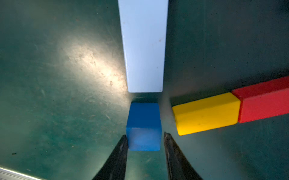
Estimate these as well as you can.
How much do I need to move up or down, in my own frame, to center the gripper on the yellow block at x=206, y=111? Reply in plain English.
Target offset 1 inch up.
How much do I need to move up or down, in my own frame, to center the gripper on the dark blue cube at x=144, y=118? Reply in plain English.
Target offset 1 inch up.
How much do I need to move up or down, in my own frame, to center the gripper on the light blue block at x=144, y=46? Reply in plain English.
Target offset 3 inches up.
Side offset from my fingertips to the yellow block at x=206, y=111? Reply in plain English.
It comes to 2 inches right.
